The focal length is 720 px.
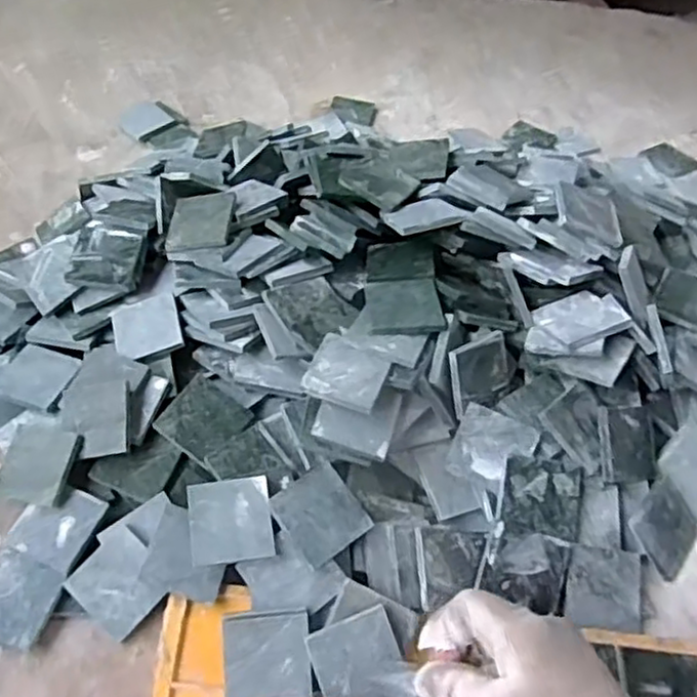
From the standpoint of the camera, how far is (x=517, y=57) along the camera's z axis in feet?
3.07

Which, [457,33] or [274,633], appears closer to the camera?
[274,633]

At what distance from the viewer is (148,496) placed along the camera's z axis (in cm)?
46.9

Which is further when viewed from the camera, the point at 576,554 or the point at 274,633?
the point at 576,554

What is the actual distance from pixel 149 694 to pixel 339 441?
185mm

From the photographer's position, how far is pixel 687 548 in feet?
1.66

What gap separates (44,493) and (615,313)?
0.40 metres

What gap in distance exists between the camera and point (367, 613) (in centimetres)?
42.2

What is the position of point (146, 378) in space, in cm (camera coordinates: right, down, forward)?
(-14.0, 2.0, 48.8)

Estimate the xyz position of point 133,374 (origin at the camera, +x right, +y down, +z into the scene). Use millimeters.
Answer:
(-149, 18, 487)

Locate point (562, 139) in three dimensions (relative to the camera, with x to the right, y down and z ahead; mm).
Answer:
(231, -230, 811)

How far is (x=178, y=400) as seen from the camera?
0.49m

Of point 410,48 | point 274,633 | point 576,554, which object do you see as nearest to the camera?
point 274,633

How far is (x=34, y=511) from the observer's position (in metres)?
0.45

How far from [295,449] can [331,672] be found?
0.436 ft

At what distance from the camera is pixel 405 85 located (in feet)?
2.80

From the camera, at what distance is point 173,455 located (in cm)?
48.1

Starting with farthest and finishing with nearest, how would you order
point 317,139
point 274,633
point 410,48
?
point 410,48 > point 317,139 > point 274,633

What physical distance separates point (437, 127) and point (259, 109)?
0.658 feet

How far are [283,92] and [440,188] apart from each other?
13.59 inches

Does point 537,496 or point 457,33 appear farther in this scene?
point 457,33

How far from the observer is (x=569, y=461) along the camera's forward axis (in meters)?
0.48

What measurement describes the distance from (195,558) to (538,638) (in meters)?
0.20
